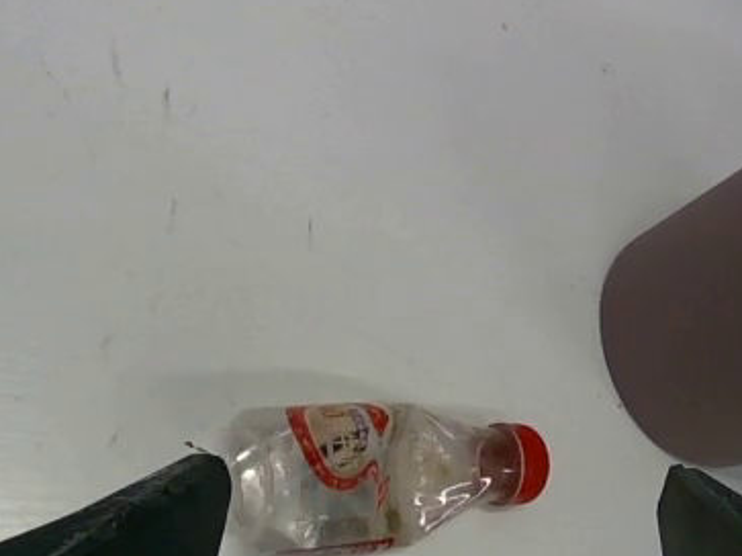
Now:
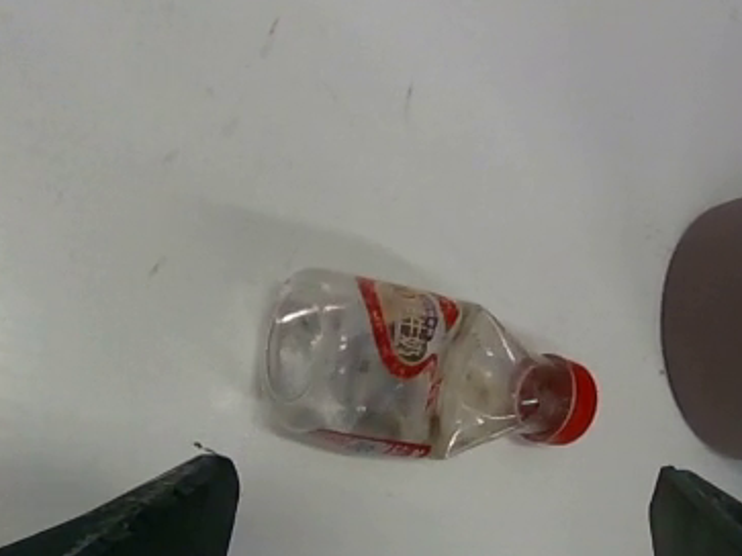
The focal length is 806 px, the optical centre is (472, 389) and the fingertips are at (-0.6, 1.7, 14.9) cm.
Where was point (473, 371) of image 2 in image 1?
[429, 454]
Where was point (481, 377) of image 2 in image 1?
[439, 458]
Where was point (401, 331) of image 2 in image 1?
[333, 449]
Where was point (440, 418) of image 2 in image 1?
[397, 510]
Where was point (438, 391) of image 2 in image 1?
[387, 489]
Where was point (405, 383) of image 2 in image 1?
[351, 491]
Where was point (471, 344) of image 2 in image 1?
[410, 439]
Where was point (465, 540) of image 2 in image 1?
out of view
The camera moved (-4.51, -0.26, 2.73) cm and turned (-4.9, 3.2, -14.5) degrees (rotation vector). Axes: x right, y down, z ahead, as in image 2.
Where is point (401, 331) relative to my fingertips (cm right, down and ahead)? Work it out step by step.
Same point in image 1: (333, 449)
Lens distortion: small
With the camera's turn undone = (333, 449) rotated by (4.9, -3.2, 14.5) degrees = (285, 338)
Parallax in x = 285 − 401 = -116 px
Pixels from centre = 285 − 472 = -187 px
Depth = (focal length × move right − pixels from centre × move ahead) / parallax = (806 × (-4.51) − (-187) × 2.73) / (-116) = (-3635.06 − (-510.51)) / (-116) = -3124.55 / (-116) = 26.9 cm
Right of the camera = (x − centre x) × depth / focal length = (401 − 472) × 26.9 / 806 = -2.4 cm
Down from the camera = (y − centre y) × depth / focal length = (331 − 389) × 26.9 / 806 = -1.9 cm
From the fingertips = (right, down, depth) − fingertips = (-2.4, -1.9, 26.9) − (-0.6, 1.7, 14.9) = (-1.8, -3.6, 12.0) cm
Between the fingers? no
